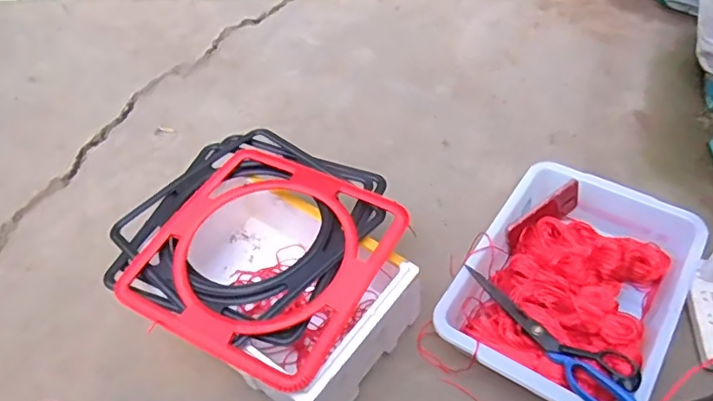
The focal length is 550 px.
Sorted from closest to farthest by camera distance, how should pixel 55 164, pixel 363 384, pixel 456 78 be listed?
1. pixel 363 384
2. pixel 55 164
3. pixel 456 78

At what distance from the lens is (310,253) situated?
32.45 inches

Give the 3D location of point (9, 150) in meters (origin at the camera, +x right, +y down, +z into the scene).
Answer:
(-0.836, -0.119, 1.337)

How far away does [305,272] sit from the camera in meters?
0.810

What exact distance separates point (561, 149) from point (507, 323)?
1.741 ft

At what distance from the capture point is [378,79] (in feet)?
4.426

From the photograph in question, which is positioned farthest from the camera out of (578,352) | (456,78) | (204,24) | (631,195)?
(204,24)

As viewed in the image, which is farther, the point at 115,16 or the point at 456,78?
the point at 115,16

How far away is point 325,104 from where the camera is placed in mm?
1336

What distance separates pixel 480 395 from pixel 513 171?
1.677 feet

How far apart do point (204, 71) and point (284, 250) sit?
24.32 inches

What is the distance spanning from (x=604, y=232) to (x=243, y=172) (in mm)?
664

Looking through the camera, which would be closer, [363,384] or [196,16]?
[363,384]

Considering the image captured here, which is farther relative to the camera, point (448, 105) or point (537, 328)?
point (448, 105)

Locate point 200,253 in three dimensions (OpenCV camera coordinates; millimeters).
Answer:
(-288, 97, 1018)

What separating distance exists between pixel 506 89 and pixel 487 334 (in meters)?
0.718

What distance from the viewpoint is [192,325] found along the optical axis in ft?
2.497

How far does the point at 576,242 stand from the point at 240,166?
58.8 cm

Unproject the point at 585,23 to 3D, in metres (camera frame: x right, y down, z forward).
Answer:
(0.626, -0.482, 1.511)

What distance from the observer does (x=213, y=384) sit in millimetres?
871

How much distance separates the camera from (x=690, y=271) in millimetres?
913

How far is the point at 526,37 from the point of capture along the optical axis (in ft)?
4.962

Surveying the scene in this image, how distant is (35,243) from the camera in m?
1.110
